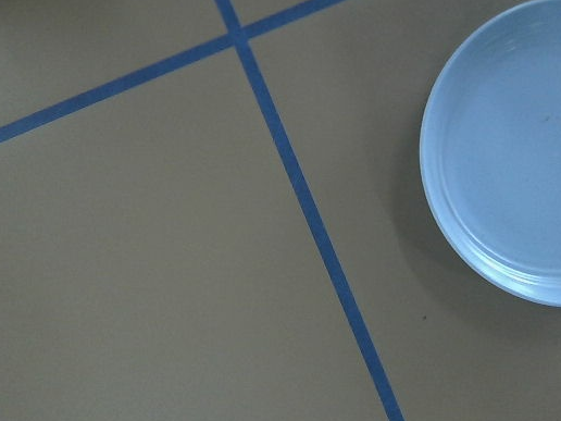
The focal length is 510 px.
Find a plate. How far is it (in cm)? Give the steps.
Location: (520, 135)
Edge pixels: (518, 5), (518, 295)
Size in pixels = 295 − 5 = 290 px
Physical size ≈ 19.1 cm
Distance from the camera = focal length × physical size ÷ size in pixels = 510 × 19.1 ÷ 290 = 33.6 cm
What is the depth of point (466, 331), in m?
0.343
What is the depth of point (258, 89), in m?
0.343
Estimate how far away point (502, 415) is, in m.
0.344
